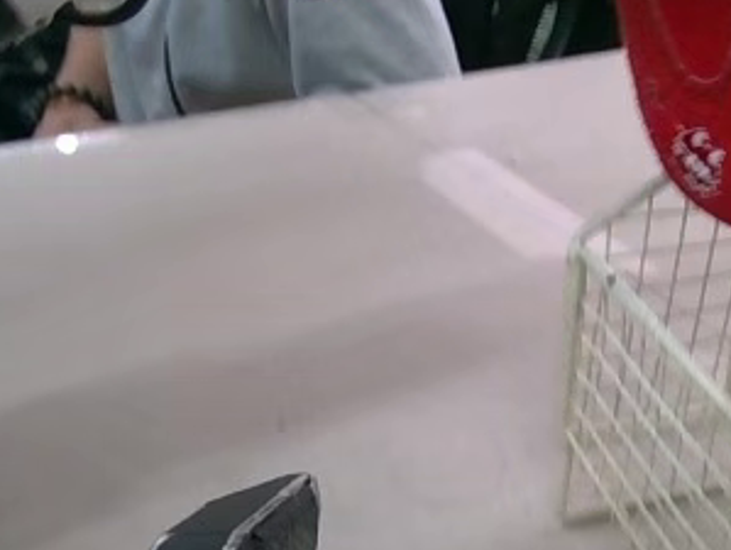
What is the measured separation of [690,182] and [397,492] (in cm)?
18.2

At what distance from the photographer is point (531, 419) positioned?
393mm

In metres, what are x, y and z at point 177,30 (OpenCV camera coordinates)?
(-0.171, -0.223, 0.953)

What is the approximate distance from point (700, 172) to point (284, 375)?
0.247 m

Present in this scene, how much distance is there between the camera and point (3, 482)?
37.4 centimetres

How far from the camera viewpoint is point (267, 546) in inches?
3.34

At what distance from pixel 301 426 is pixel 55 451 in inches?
3.77

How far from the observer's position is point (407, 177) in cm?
62.0

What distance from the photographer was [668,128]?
22.1cm

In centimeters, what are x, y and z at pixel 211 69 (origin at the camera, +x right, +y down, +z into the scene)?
(-14.1, -18.9, 95.3)

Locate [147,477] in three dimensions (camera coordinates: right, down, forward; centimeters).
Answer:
(-8.2, 7.7, 37.2)

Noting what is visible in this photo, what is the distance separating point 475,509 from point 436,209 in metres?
0.261

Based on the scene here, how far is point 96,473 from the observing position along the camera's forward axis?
1.236 ft

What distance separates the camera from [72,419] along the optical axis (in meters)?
0.406

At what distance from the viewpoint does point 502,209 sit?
57.5cm

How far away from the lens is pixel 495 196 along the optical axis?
0.590 metres
